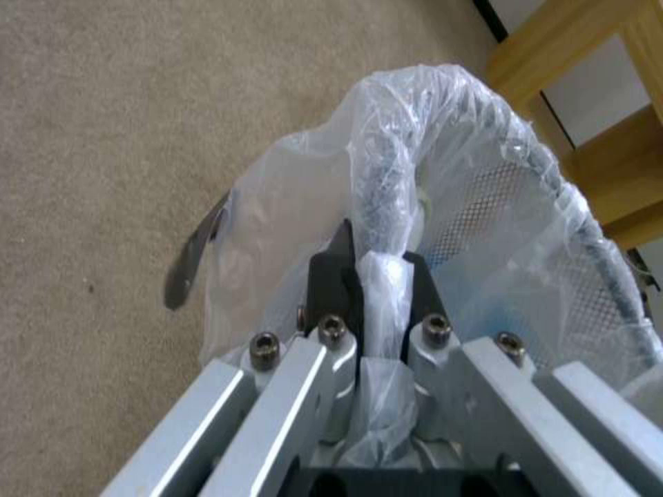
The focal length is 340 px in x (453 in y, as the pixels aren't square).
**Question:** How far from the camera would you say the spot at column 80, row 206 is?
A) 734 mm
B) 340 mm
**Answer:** B) 340 mm

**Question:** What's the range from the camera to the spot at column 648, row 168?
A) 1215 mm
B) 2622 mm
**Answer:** A) 1215 mm

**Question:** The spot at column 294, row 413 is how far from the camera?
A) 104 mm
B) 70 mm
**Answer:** B) 70 mm

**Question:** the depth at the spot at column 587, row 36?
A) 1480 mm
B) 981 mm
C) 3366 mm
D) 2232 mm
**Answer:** B) 981 mm

